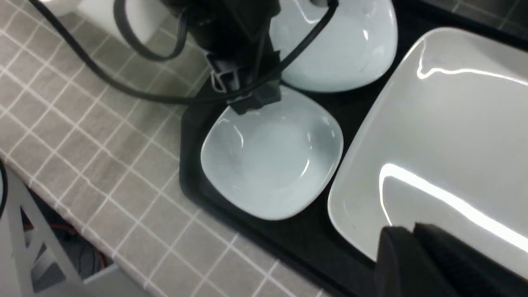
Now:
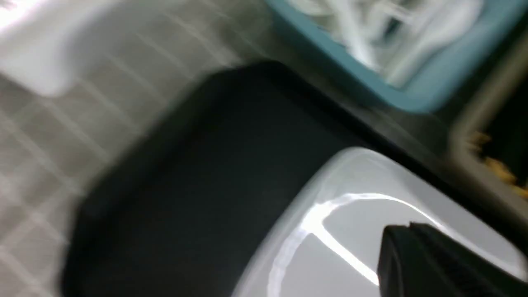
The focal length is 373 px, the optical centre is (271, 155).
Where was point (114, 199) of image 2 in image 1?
[202, 110]
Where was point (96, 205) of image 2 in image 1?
[188, 117]
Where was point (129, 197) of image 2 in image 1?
[214, 109]
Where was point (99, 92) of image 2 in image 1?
hidden
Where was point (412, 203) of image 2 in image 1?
[501, 75]
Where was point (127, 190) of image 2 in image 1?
[211, 102]
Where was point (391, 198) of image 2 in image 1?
[476, 71]
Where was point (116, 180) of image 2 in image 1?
[202, 96]
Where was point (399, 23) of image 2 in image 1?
out of view
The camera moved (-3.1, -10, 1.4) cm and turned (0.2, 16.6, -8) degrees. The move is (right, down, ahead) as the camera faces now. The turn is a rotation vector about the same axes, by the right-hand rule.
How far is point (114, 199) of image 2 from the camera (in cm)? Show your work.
Match in image 1: (202, 110)
Lens distortion: small
With the camera's turn undone = (202, 110) rotated by (-0.2, -16.6, 8) degrees = (89, 89)
Disparity in y = 89 − 199 = -110 px
Pixels from centre = 89 − 155 = -66 px
Depth = (focal length × move down − pixels from centre × move ahead) / disparity = (373 × (-10) − (-66) × 1.4) / (-110) = (-3730 − (-92.4)) / (-110) = -3637.6 / (-110) = 33.1 cm
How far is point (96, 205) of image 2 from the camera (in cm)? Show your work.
Match in image 1: (188, 117)
Lens distortion: small
With the camera's turn undone = (188, 117) rotated by (-0.2, -16.6, 8) degrees = (71, 93)
Disparity in y = 93 − 205 = -112 px
Pixels from centre = 93 − 155 = -62 px
Depth = (focal length × move down − pixels from centre × move ahead) / disparity = (373 × (-10) − (-62) × 1.4) / (-112) = (-3730 − (-86.8)) / (-112) = -3643.2 / (-112) = 32.5 cm
